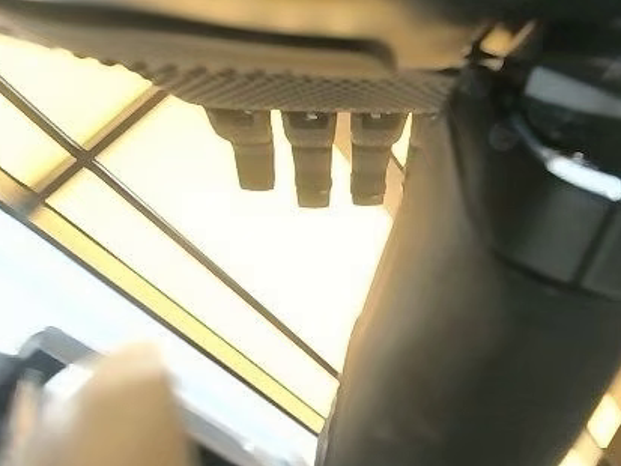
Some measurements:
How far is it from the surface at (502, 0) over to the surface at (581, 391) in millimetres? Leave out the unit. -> 51
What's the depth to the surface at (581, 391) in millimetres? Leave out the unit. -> 59
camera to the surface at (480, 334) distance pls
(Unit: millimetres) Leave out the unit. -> 57
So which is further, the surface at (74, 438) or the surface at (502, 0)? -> surface at (74, 438)
